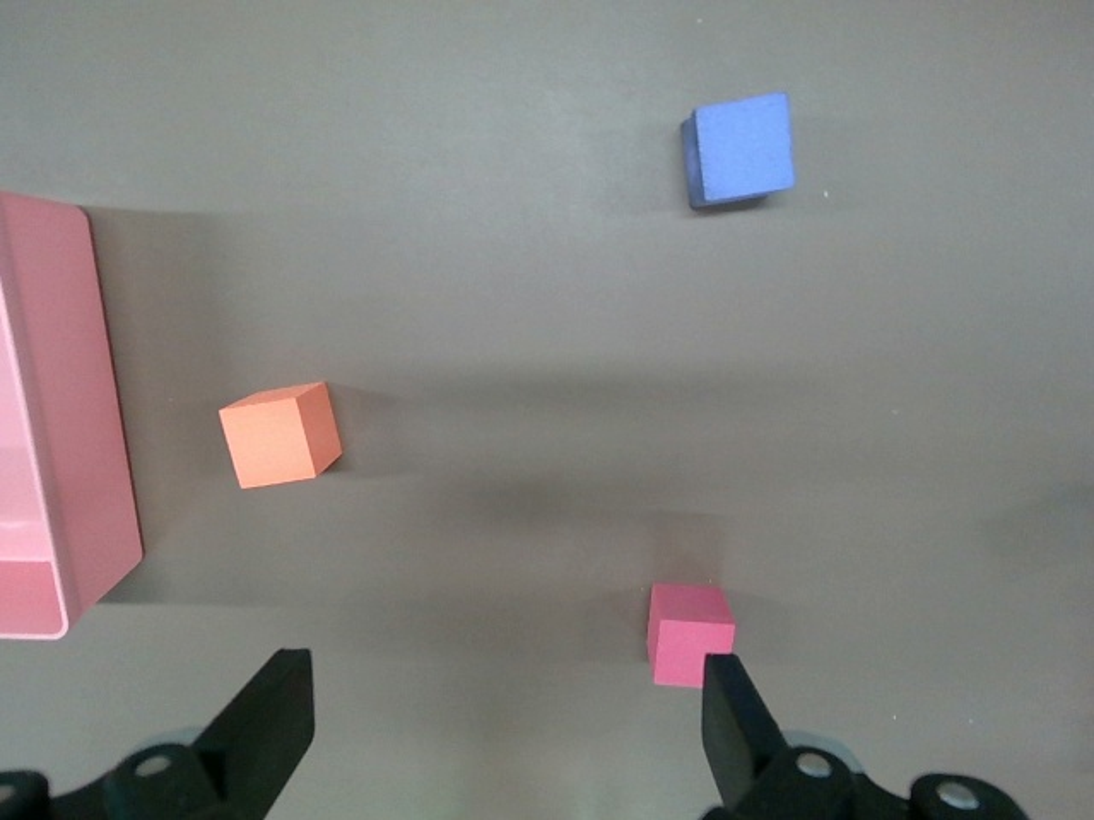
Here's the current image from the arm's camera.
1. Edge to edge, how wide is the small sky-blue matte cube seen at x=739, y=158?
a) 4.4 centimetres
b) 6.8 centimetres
b)
